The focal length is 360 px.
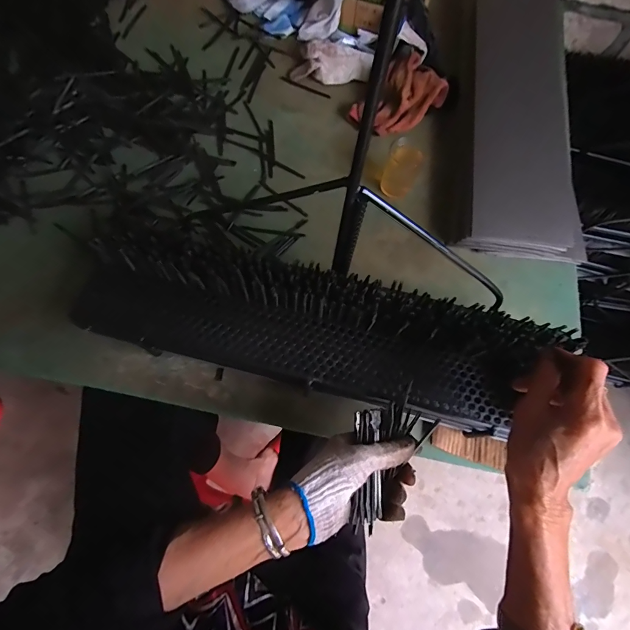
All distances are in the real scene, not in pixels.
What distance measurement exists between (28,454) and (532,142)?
142.2 cm

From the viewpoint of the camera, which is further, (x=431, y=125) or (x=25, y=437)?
(x=25, y=437)

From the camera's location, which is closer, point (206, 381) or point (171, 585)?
point (171, 585)

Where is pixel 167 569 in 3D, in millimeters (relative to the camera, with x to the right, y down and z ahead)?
(-122, 211, 295)

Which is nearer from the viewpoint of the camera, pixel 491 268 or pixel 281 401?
pixel 281 401

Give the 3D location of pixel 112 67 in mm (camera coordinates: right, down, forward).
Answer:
(-379, -464, 666)

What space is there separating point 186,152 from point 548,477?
678mm

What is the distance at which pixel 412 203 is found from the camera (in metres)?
0.617

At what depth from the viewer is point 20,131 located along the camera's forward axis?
58.8 centimetres

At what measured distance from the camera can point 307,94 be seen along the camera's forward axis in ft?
2.266

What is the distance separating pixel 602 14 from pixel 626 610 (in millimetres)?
1507

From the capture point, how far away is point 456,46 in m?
0.729

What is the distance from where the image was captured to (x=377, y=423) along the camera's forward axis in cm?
38.0

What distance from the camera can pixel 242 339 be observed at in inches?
17.10

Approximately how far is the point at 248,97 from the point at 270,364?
53.9cm

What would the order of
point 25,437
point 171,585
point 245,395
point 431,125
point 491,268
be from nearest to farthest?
point 171,585 → point 245,395 → point 491,268 → point 431,125 → point 25,437

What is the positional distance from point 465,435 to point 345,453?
0.691 ft

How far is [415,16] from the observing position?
0.616 meters

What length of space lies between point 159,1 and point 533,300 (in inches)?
35.54

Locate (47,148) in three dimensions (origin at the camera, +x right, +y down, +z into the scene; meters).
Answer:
(-0.461, -0.288, 0.614)

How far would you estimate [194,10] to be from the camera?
705mm

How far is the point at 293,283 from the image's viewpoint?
41.3 centimetres

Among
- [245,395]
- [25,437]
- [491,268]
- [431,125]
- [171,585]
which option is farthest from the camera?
[25,437]
